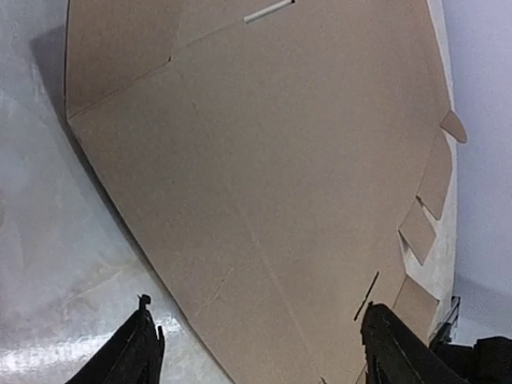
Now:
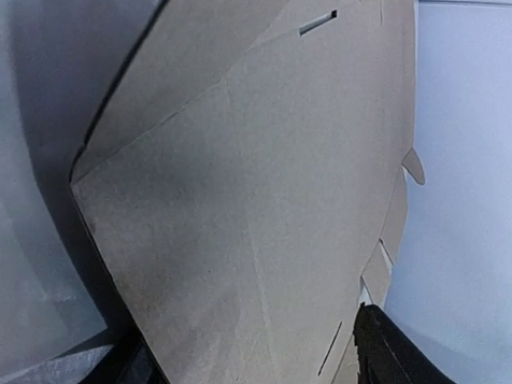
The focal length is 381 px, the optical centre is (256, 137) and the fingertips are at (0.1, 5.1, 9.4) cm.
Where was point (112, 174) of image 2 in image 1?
[94, 117]
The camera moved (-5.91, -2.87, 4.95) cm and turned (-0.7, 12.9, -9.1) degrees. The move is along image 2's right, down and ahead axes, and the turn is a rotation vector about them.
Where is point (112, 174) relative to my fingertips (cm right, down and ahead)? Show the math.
In image 1: (94, 117)
Lens distortion: too large to triangulate
Depth by eye ≈ 7.9 cm
Right of the camera = (x - centre x) × depth / focal length = (112 - 256) × 7.9 / 381 = -3.0 cm
Down from the camera = (y - centre y) × depth / focal length = (174 - 137) × 7.9 / 381 = 0.8 cm
Offset = (right, down, depth) - fingertips = (-3.0, 0.8, 7.9) - (0.1, 5.1, 9.4) = (-3.1, -4.3, -1.5) cm
Between the fingers? no
